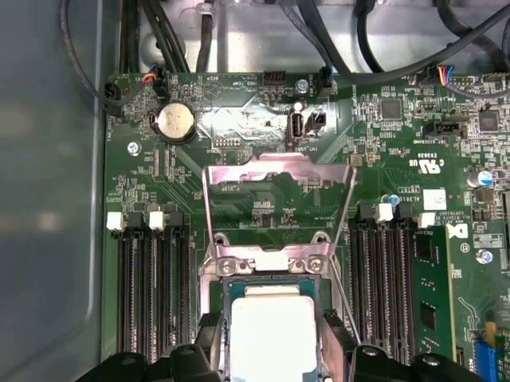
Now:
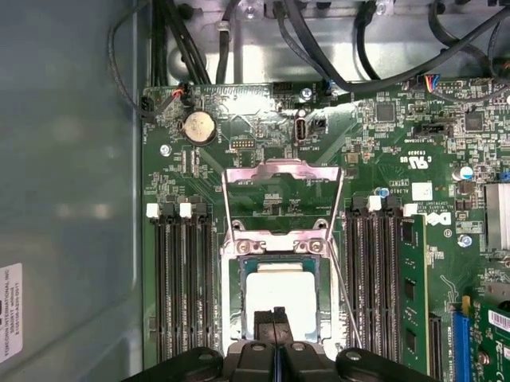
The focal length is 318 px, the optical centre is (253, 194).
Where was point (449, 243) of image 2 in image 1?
[467, 259]
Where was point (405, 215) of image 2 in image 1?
[420, 226]
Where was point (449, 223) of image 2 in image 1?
[465, 236]
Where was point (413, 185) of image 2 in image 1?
[425, 192]
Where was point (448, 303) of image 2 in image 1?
[468, 330]
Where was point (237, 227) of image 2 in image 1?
[220, 241]
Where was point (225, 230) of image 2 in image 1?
[205, 245]
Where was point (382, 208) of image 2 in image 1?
[394, 218]
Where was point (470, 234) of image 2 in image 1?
[490, 249]
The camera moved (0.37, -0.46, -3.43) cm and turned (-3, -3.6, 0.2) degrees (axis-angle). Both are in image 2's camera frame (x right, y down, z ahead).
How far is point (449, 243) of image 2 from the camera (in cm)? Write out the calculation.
Match in image 1: (467, 259)
Lens distortion: small
With the camera's turn undone = (467, 259) rotated by (3, 3.6, -0.2) degrees = (495, 244)
Disparity in x = 495 − 449 = 46 px
Pixels from centre = 495 − 253 = 242 px
Depth = (focal length × move right − pixels from centre × move ahead) / disparity = (318 × 0.37 − 242 × (-3.43)) / 46 = (117.66 − (-830.06)) / 46 = 947.72 / 46 = 20.6 cm
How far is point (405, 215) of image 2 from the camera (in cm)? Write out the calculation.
Match in image 1: (420, 226)
Lens distortion: small
With the camera's turn undone = (420, 226) rotated by (3, 3.6, -0.2) degrees = (446, 209)
Disparity in x = 446 − 405 = 41 px
Pixels from centre = 446 − 253 = 193 px
Depth = (focal length × move right − pixels from centre × move ahead) / disparity = (318 × 0.37 − 193 × (-3.43)) / 41 = (117.66 − (-661.99)) / 41 = 779.65 / 41 = 19.0 cm
